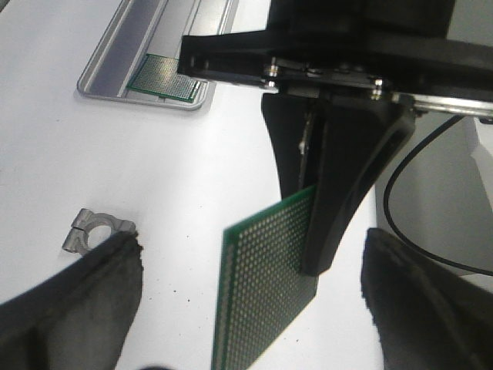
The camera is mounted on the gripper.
How must the grey metal tray located at x=144, y=26 translate in the camera frame (left/right, up/down, forward/back) to arrive where the green board located at x=156, y=77 is?
A. 27 millimeters to the left, then 77 millimeters down, then 49 millimeters back
B. 27 millimeters to the left, then 77 millimeters up, then 49 millimeters back
C. 27 millimeters to the right, then 77 millimeters up, then 49 millimeters back
D. 27 millimeters to the right, then 77 millimeters down, then 49 millimeters back
D
With the gripper camera view in mind, would the green board located at x=156, y=77 be narrower than 50 millimeters?
A. Yes
B. No
B
